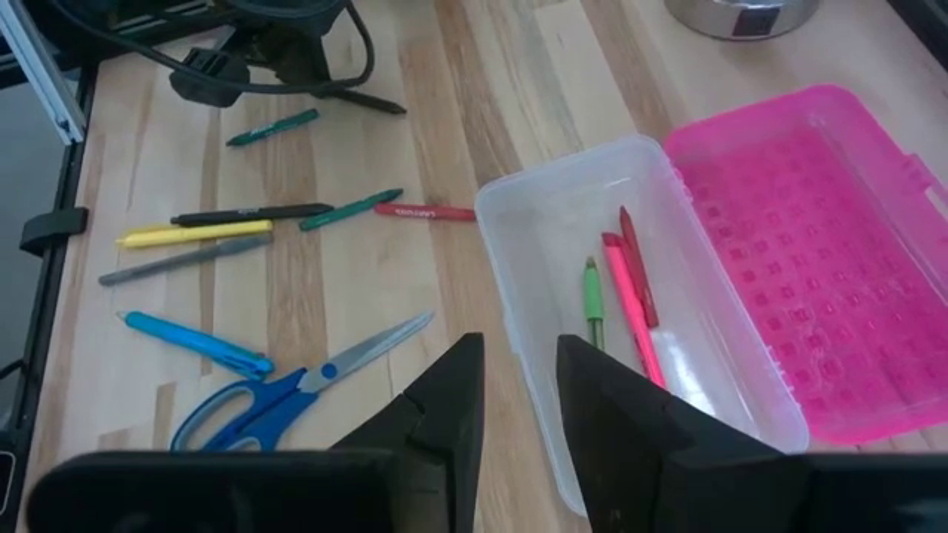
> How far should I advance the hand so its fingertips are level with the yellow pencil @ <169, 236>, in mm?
Roughly 283 millimeters.
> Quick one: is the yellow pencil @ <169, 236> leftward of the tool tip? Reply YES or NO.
YES.
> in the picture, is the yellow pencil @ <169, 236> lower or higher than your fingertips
Higher.
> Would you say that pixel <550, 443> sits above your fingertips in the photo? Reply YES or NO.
NO.
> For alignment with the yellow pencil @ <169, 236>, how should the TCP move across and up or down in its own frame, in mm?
Left by 264 millimeters, then down by 55 millimeters.
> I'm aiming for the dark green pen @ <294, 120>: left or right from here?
Left.
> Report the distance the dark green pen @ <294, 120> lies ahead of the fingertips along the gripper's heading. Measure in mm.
Roughly 354 millimeters.
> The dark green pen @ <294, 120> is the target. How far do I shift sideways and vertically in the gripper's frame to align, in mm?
Left by 174 millimeters, then up by 31 millimeters.
